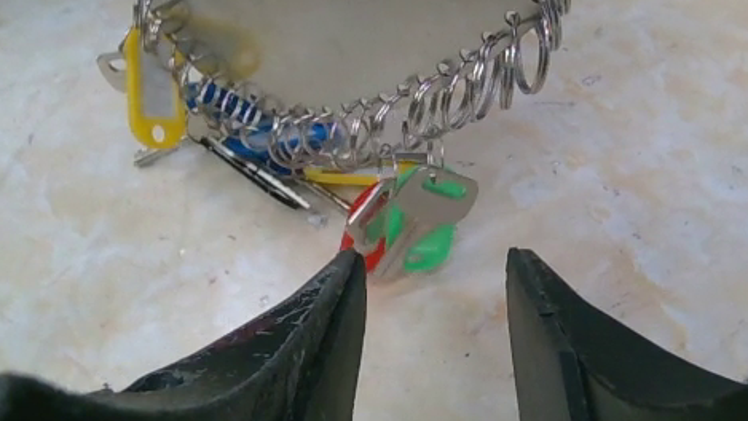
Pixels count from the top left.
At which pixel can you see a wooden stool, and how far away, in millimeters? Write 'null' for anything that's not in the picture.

null

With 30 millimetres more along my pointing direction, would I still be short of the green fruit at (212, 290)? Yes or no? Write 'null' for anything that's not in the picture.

null

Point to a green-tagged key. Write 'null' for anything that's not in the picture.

(418, 230)

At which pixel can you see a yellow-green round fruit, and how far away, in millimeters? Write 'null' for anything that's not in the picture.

null

